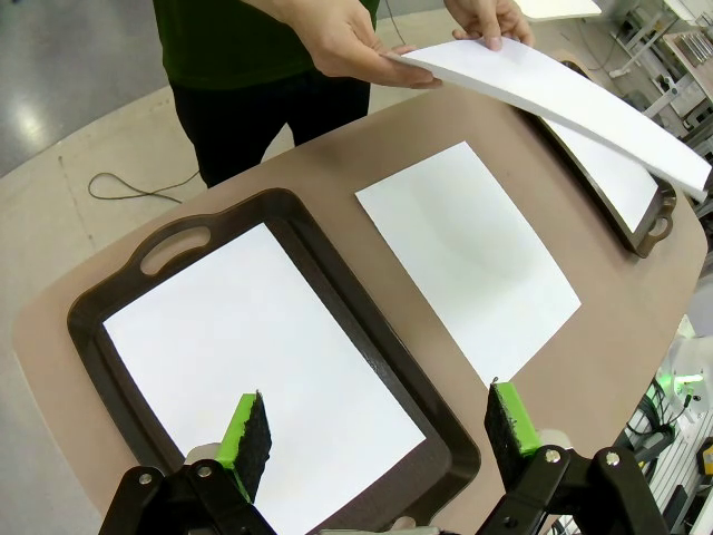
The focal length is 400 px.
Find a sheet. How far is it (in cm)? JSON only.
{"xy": [464, 242], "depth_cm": 50.6}
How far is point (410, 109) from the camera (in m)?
0.559
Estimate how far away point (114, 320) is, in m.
0.363
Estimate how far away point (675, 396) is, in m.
0.673
